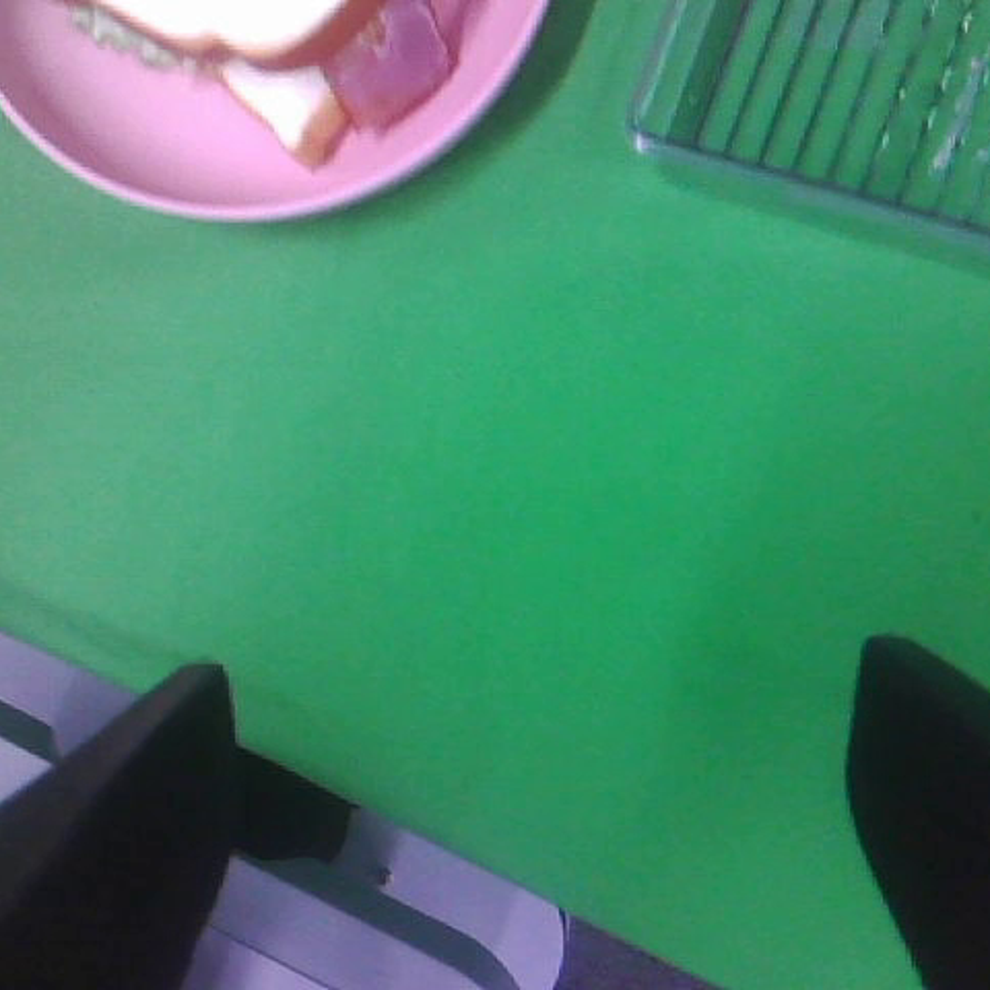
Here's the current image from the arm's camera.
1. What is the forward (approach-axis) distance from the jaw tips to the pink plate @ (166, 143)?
~27.0 cm.
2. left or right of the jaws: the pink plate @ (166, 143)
Left.
